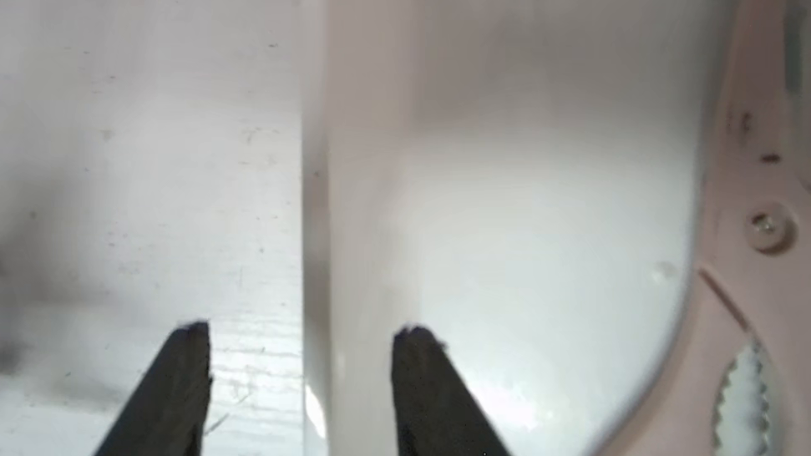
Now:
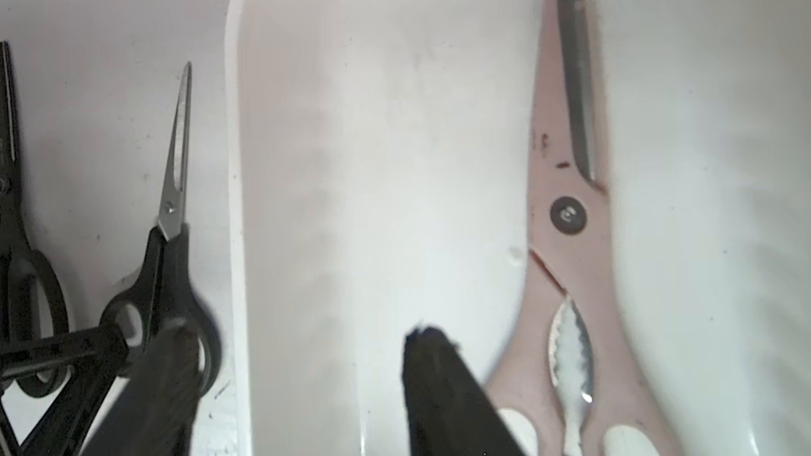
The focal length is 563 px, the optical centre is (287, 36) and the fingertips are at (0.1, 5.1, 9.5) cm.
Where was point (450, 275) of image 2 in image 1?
[562, 295]
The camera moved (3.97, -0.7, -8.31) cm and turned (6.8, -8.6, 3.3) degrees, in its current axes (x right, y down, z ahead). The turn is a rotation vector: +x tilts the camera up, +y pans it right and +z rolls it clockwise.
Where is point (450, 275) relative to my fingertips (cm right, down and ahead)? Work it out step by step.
Match in image 1: (562, 295)
Lens distortion: small
Without the rotation = (562, 295) rotated by (-6.8, 8.6, -3.3) degrees = (720, 390)
Shift in x = 720 - 450 = 270 px
Pixels from centre = 720 - 287 = 433 px
Depth = (focal length * move right - pixels from centre * move ahead) / shift = (563 * 3.97 - 433 * (-8.31)) / 270 = (2235.11 - (-3598.23)) / 270 = 5833.34 / 270 = 21.6 cm
Right of the camera ≈ 6.3 cm
Down from the camera ≈ 8.5 cm
From the fingertips = (right, down, depth) - fingertips = (6.3, 8.5, 21.6) - (0.1, 5.1, 9.5) = (6.2, 3.4, 12.1) cm
Between the fingers? no
